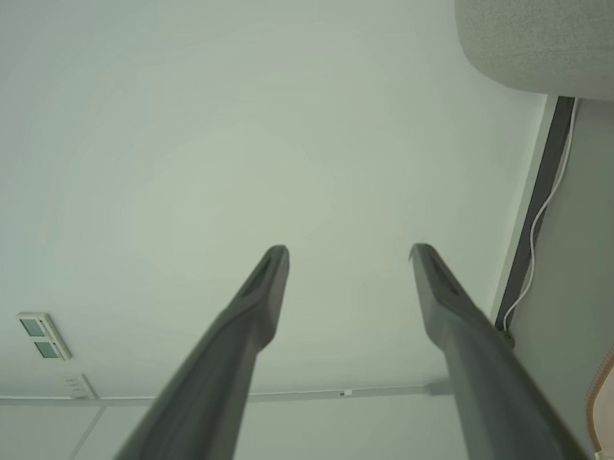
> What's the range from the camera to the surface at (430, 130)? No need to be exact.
634 mm
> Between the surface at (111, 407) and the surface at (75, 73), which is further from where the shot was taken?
the surface at (111, 407)
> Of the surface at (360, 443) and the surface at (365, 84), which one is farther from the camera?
the surface at (360, 443)
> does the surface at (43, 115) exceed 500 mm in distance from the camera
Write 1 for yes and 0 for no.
1
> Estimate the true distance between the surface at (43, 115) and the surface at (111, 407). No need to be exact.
879 mm
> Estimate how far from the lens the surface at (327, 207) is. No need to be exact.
728 mm
